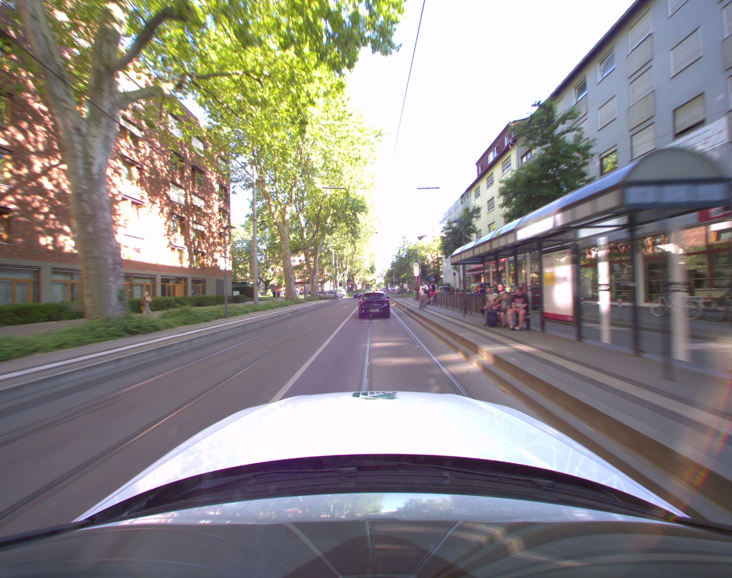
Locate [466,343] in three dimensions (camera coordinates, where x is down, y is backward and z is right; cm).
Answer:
(128, -632, 221)

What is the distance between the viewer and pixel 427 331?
9458 mm

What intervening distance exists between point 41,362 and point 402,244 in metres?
61.3

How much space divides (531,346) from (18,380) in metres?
8.38

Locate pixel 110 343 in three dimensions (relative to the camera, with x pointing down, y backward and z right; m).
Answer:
(1.44, -7.09, -6.74)

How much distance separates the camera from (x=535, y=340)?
6.07 metres

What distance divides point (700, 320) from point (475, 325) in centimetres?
779

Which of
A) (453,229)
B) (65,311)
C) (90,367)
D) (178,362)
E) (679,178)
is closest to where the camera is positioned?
(679,178)

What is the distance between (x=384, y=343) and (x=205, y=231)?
31782mm

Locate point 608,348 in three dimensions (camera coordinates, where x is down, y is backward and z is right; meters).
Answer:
(1.16, -5.26, 4.56)

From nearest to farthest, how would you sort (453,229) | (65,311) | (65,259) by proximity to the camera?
(65,311) < (65,259) < (453,229)

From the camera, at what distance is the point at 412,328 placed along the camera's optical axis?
10.4 meters

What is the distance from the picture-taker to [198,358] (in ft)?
21.4

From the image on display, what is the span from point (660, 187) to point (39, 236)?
84.7 ft

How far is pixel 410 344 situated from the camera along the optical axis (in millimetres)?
7498

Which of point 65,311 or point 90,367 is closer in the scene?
point 90,367

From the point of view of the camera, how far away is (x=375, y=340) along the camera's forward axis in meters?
8.31

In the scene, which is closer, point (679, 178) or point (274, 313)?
point (679, 178)

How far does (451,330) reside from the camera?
7742mm

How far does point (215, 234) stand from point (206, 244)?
99.4 inches

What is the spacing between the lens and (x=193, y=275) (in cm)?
2910

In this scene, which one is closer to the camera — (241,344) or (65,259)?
(241,344)

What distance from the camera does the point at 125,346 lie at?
6661 millimetres
